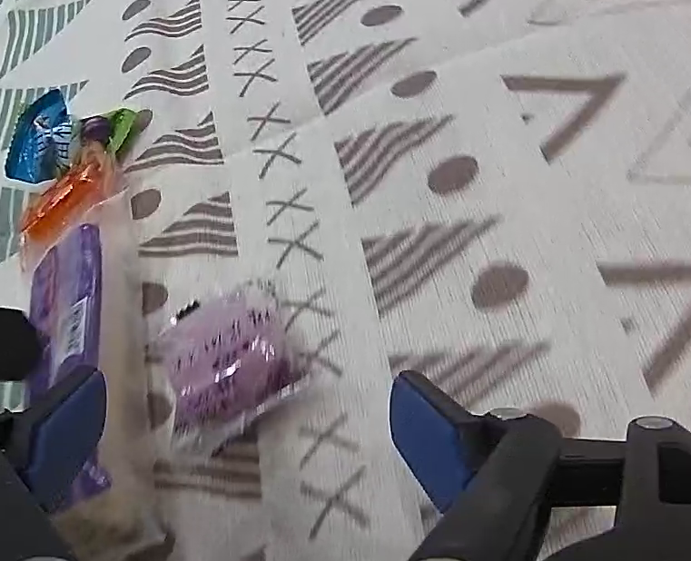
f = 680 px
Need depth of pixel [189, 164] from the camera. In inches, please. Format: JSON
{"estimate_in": 10.7}
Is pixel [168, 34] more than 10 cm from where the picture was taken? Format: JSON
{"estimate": true}
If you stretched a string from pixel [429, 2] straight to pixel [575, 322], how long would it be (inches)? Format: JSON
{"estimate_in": 6.3}
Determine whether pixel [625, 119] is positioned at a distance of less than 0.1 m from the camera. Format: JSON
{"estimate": false}
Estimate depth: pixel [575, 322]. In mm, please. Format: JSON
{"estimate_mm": 186}
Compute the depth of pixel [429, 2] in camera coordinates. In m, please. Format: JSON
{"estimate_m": 0.273}
